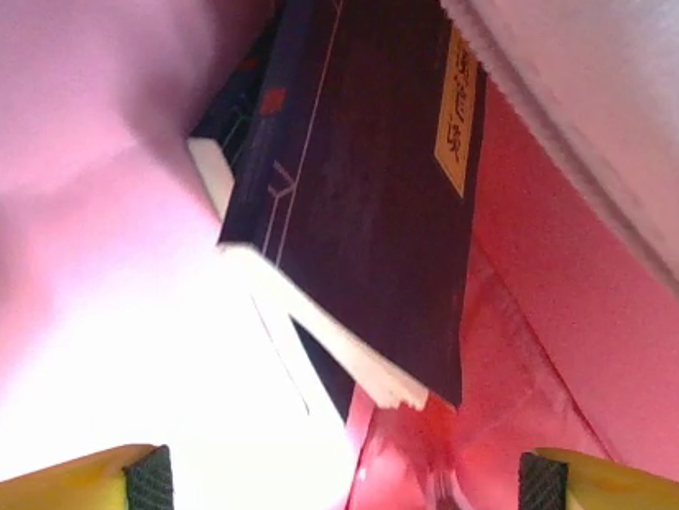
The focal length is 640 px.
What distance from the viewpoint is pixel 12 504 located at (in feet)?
0.236

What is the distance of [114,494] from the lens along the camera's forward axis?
75mm

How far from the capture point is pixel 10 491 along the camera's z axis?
2.92 inches

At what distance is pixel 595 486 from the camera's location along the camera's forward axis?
76 millimetres
